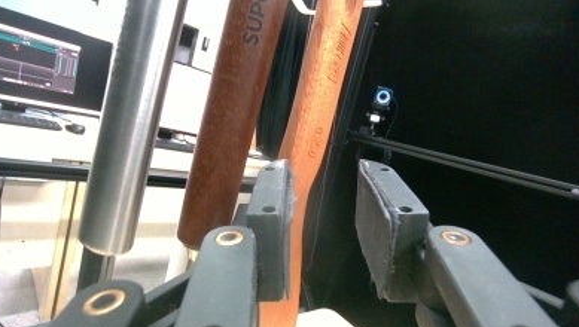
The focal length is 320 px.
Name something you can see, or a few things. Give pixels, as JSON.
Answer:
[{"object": "wooden spatula", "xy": [316, 128]}]

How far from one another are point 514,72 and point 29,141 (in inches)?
62.57

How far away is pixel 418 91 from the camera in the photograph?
4.201 feet

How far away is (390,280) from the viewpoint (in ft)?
0.261

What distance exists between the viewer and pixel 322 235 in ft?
5.042

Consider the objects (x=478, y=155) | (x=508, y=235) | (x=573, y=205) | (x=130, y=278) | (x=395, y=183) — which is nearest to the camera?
(x=395, y=183)

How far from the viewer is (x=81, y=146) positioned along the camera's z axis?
1.158 m

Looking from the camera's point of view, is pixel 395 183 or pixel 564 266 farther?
pixel 564 266

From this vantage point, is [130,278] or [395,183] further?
[130,278]

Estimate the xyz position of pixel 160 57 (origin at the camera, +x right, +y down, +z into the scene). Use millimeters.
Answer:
(-40, -32, 99)

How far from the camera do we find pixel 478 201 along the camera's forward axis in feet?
3.530

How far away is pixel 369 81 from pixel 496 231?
2.586 feet

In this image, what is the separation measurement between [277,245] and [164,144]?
1.619m

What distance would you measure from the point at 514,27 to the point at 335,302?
4.208 ft

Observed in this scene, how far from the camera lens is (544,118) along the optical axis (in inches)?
37.81

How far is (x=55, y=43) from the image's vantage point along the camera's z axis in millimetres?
1322

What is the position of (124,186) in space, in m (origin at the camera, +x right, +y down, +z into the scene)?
(-0.052, 0.007, 0.102)

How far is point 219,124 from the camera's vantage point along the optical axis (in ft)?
0.320
